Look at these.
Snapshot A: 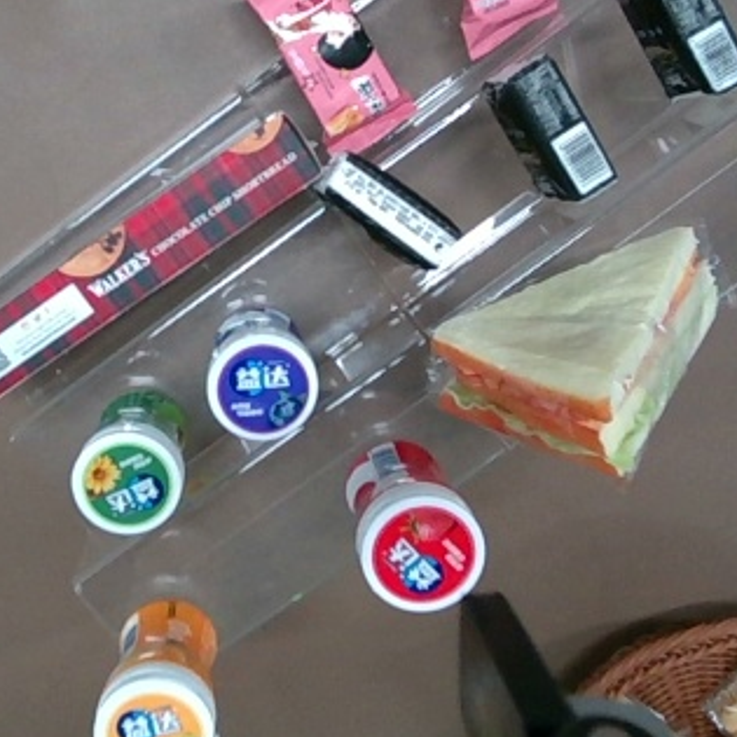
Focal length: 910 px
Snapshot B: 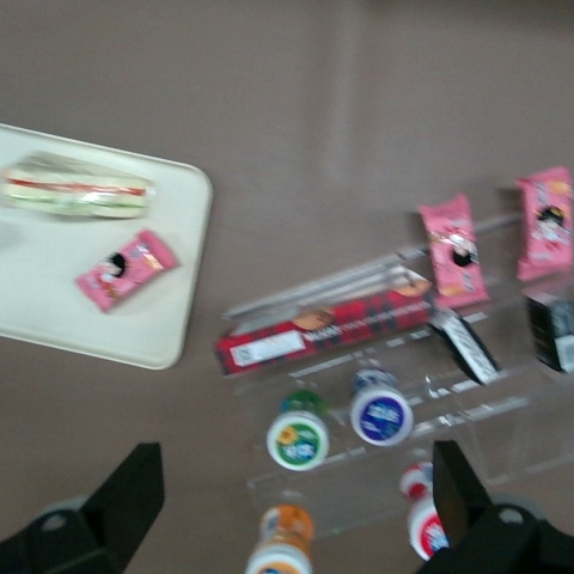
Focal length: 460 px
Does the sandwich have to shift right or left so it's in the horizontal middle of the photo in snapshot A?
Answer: left
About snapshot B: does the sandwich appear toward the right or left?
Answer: left
